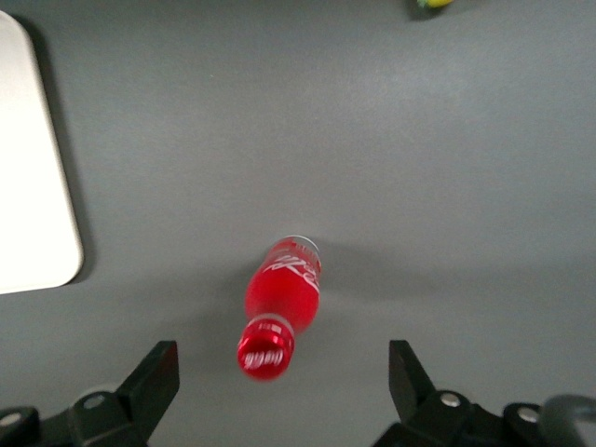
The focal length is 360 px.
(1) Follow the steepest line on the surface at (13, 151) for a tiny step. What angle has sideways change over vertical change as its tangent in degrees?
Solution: 89 deg
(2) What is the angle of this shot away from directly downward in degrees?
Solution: 9 deg
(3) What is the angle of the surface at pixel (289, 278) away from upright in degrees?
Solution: 12 deg
